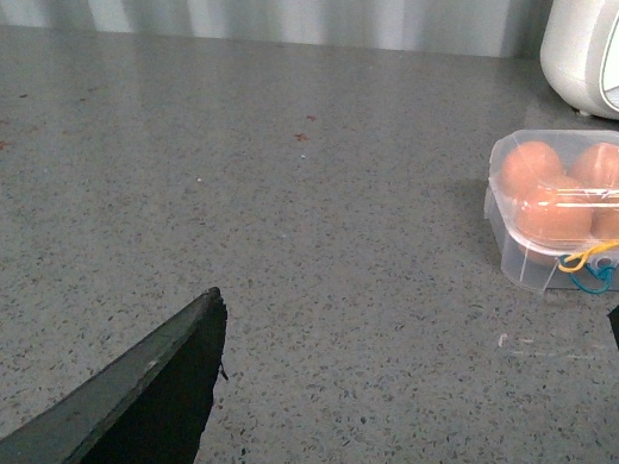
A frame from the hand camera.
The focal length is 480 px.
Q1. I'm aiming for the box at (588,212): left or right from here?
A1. right

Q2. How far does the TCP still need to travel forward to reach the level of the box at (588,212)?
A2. 5.7 inches

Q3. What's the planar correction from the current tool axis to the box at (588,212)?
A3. right by 4.2 inches, down by 2.5 inches

